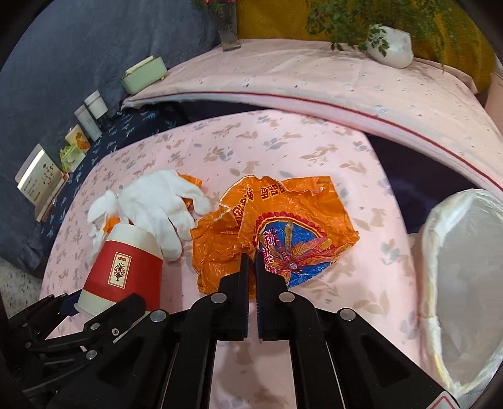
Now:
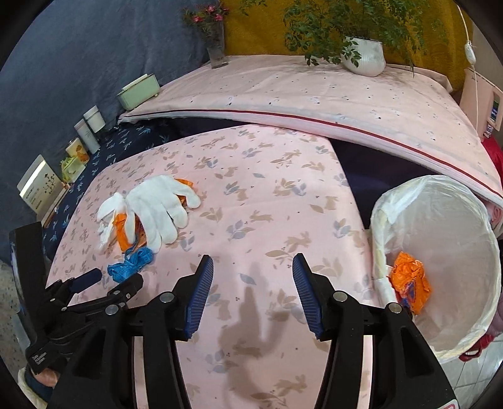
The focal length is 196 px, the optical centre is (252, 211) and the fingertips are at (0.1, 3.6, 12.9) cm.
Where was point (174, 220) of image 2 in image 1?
[178, 230]
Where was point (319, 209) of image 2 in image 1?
[364, 226]
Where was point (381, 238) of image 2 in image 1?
[434, 266]
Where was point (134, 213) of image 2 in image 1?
[128, 219]
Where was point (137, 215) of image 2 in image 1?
[132, 222]
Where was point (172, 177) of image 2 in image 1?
[175, 173]
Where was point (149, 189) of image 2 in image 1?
[146, 188]
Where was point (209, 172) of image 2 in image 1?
[222, 167]
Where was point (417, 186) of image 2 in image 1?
[464, 202]
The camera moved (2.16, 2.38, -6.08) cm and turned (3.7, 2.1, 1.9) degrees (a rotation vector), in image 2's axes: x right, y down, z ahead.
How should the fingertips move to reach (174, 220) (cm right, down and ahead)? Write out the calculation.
Match in image 1: (178, 230)
Lens distortion: small
With the camera's turn undone = (178, 230) rotated by (-3.7, -2.1, -1.9) degrees = (170, 246)
Disparity in y = 246 - 220 = 26 px
Pixels from centre = 246 - 211 = 35 px
Depth = (focal length · move down - pixels from centre · move ahead) / disparity = (196 · 2.38 - 35 · (-6.08)) / 26 = (466.48 - (-212.8)) / 26 = 679.28 / 26 = 26.1 cm
Right of the camera ≈ -11.1 cm
Down from the camera ≈ 1.3 cm
From the fingertips = (right, down, depth) - fingertips = (-11.1, 1.3, 26.1) - (0.1, 3.6, 12.9) = (-11.2, -2.3, 13.2) cm
Between the fingers? no
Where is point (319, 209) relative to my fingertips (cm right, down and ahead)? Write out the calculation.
Match in image 1: (364, 226)
Lens distortion: too large to triangulate
Estimated depth ≈ 23.2 cm
Right of the camera ≈ 8.3 cm
Down from the camera ≈ -0.2 cm
From the fingertips = (right, down, depth) - fingertips = (8.3, -0.2, 23.2) - (0.1, 3.6, 12.9) = (8.2, -3.8, 10.3) cm
Between the fingers? no
